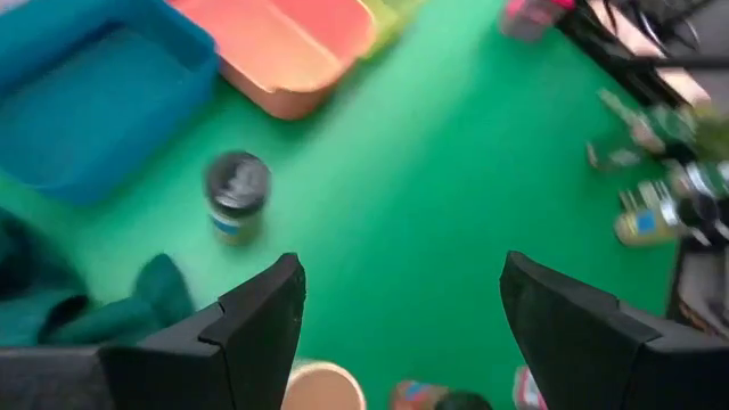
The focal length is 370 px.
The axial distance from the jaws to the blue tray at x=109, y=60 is 28.1 centimeters.
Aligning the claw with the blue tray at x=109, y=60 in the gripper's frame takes 25.9 centimeters to the left and 6.9 centimeters up.
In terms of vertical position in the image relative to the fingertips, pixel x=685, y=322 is further down.
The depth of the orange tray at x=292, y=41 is 42.9 centimeters.
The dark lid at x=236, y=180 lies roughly 18.3 centimeters from the fingertips.
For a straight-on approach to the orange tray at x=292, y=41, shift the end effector 10.0 centimeters to the left and 9.2 centimeters up.
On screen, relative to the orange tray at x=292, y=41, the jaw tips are lower.
